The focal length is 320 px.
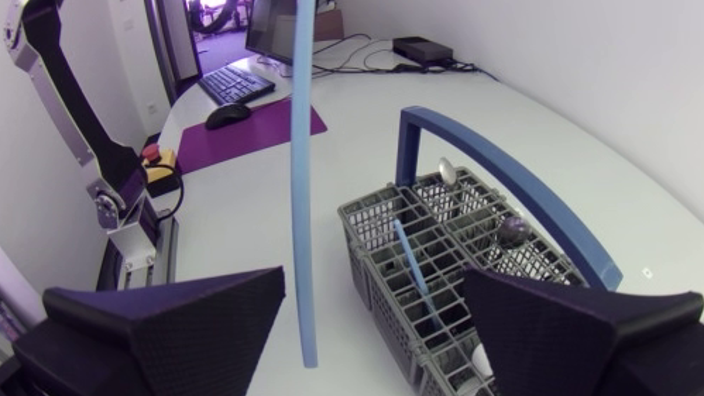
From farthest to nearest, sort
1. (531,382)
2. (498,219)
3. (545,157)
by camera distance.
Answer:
1. (545,157)
2. (498,219)
3. (531,382)

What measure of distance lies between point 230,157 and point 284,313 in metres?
0.401

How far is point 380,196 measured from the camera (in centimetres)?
30.7

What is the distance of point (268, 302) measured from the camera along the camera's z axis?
96 millimetres

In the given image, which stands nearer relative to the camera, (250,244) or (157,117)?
(250,244)

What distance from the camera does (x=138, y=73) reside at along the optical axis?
2.175 metres

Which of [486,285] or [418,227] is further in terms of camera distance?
[418,227]

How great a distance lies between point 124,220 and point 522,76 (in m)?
0.961

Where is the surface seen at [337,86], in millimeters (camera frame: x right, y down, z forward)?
(-44, -320, 887)

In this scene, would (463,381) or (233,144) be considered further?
(233,144)

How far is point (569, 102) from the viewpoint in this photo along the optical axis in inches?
25.24

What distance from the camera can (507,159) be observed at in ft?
0.561

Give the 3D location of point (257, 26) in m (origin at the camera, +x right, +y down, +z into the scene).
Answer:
(-0.392, -0.686, 1.119)

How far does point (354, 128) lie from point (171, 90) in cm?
253.9

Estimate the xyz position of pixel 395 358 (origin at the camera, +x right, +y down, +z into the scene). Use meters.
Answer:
(0.041, 0.159, 0.287)

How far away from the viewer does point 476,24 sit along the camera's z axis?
0.865 metres

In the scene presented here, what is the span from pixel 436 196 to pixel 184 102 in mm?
1006

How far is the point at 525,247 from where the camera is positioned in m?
0.241

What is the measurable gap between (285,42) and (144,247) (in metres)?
0.785

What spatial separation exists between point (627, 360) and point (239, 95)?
3.237ft

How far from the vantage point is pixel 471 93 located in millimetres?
792

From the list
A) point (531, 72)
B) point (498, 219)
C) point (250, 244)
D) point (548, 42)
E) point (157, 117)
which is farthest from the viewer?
point (157, 117)

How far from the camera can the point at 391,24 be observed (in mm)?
1399
